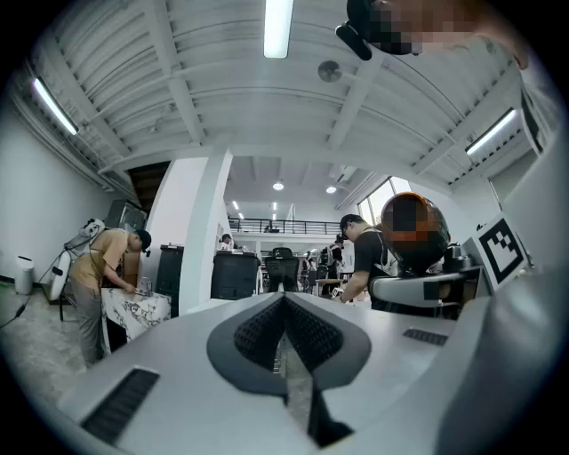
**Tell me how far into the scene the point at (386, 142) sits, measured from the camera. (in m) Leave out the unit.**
1.7

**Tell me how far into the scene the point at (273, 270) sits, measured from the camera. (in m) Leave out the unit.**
1.9

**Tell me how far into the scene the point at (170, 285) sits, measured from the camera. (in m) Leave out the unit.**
1.3

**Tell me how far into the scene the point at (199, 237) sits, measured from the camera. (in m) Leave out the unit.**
1.2

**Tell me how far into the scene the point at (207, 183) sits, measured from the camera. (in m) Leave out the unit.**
1.3

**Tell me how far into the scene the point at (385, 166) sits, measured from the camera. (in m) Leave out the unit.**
1.9

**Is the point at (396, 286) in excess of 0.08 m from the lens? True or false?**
true

